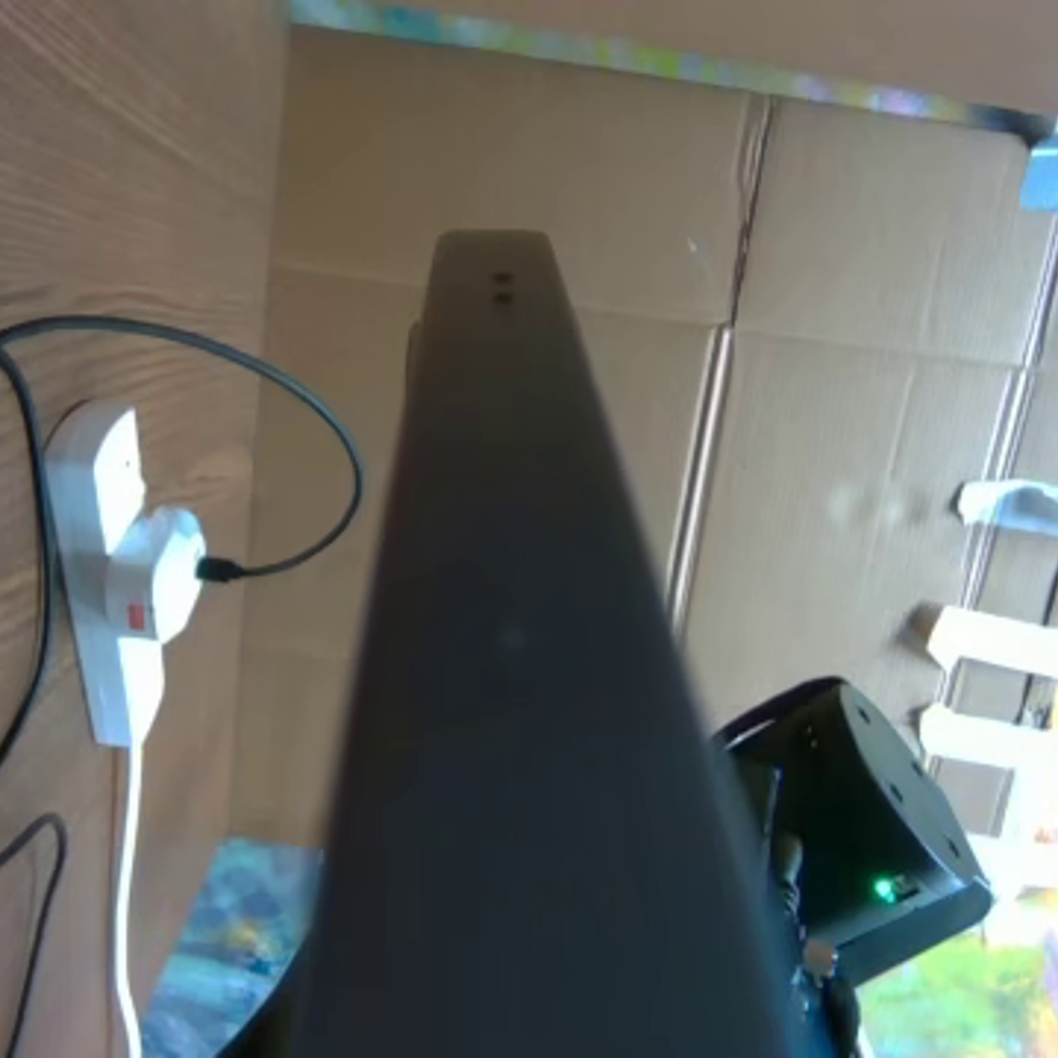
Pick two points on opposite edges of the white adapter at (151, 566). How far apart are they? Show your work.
True size ≈ 6.6 cm
Edges: (66, 582), (202, 557)
Size in the image = √((202 - 66)² + (582 - 557)²) = 138 px
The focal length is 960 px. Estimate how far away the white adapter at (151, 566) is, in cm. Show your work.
Distance from the camera = focal length × true size / size in the image = 960 × 6.6 / 138 = 45.9 cm
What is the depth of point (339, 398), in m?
0.93
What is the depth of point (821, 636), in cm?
100.9
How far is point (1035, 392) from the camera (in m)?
0.96
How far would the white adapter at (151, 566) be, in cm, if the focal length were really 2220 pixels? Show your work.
Distance from the camera = focal length × true size / size in the image = 2220 × 6.6 / 138 = 106.2 cm
